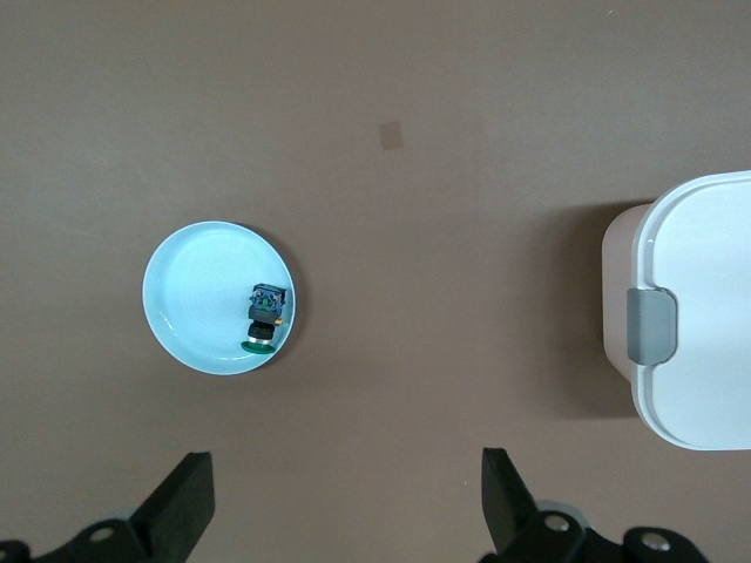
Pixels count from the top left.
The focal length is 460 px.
* **wrist-cam vertical offset from the gripper's centerline to the light blue plate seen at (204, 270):** Up: 4.8 centimeters
* **the light blue plate lateral position vs fingertips:** Left: 20.0 centimeters
* **the light blue plate approach depth from the gripper tips:** 38.8 centimeters
